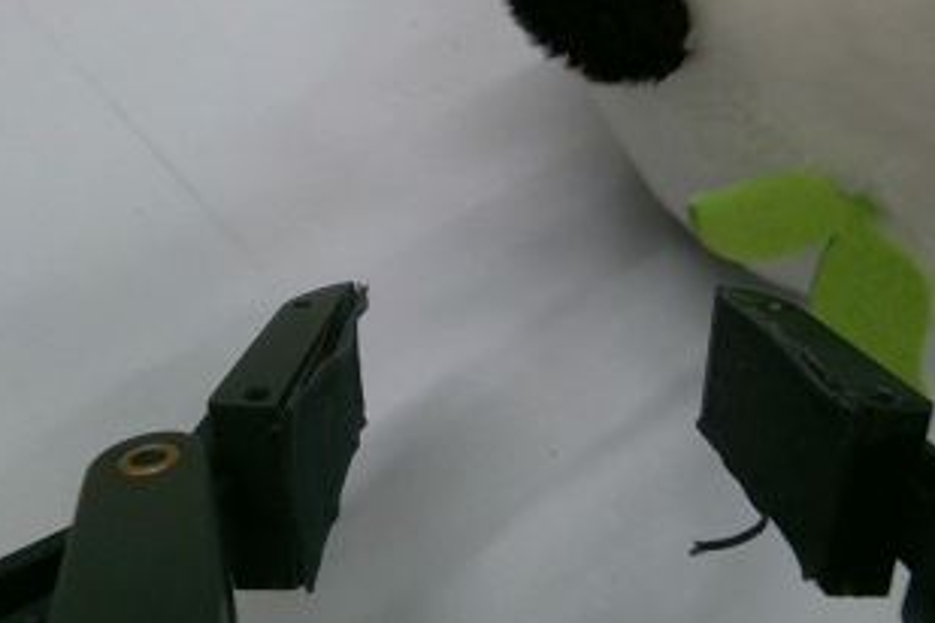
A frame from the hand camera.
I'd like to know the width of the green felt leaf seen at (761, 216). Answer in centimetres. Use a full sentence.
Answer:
To grasp the green felt leaf seen at (761, 216), the gripper must open about 1.2 cm.
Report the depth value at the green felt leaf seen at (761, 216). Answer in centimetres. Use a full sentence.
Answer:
Measured from the camera, the green felt leaf seen at (761, 216) is 10.7 cm away.
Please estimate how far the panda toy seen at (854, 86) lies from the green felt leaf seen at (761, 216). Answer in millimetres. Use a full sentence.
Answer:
As the crow flies, the panda toy seen at (854, 86) to the green felt leaf seen at (761, 216) is 23 mm.
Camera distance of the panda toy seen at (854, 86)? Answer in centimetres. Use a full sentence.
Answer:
From the viewpoint of this photo, the panda toy seen at (854, 86) is 9.8 cm away.
